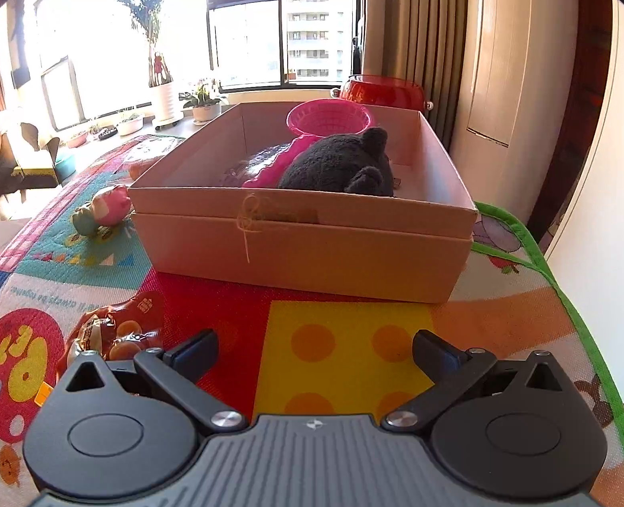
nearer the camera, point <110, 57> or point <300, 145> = point <300, 145>
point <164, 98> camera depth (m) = 2.2
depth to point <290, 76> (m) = 2.4
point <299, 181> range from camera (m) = 0.2
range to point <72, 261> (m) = 0.2
